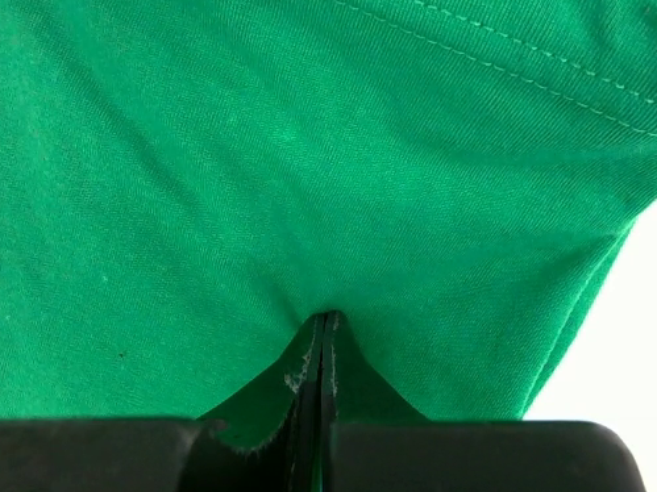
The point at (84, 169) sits 0.127 meters from the camera.
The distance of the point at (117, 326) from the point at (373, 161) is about 0.080 meters.
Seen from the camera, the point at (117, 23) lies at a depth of 0.118 meters.
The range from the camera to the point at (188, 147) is 0.125 meters.
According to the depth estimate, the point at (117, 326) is 0.139 meters from the camera.
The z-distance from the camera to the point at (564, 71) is 0.103 meters.
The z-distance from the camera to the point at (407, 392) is 0.137 meters.
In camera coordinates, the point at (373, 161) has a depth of 0.119 meters.
